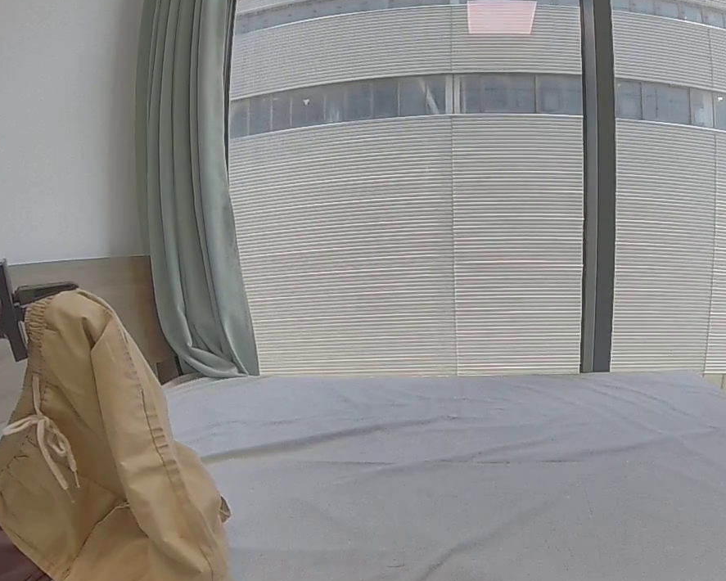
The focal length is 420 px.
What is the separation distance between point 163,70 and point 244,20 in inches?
17.21

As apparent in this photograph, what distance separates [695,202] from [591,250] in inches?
17.67

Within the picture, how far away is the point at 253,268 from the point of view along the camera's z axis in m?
1.752

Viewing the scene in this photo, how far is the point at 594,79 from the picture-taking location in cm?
131.3

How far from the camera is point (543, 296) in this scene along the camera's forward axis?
58.98 inches

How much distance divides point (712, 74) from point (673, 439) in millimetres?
1442

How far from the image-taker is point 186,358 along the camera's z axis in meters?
1.604

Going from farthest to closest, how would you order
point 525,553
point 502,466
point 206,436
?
point 206,436, point 502,466, point 525,553

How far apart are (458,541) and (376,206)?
130.4 centimetres

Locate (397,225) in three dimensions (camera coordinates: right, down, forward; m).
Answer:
(0.122, -0.243, 1.616)

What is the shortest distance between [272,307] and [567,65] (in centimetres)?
146.6

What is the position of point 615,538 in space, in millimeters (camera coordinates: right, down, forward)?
(330, 333, 438)

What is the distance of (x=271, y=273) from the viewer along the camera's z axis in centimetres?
173.6

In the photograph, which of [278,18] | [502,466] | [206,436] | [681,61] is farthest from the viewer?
[278,18]

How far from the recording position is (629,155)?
1310 mm

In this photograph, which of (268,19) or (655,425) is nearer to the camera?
(655,425)

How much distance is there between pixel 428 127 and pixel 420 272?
545 mm

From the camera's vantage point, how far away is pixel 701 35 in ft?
4.010

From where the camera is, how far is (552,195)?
147.6 centimetres

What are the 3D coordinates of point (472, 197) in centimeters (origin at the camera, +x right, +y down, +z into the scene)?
(38.9, -35.1, 154.8)

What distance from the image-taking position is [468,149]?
1.544m

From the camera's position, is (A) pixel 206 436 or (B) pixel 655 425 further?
(A) pixel 206 436

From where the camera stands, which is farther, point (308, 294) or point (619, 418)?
point (308, 294)
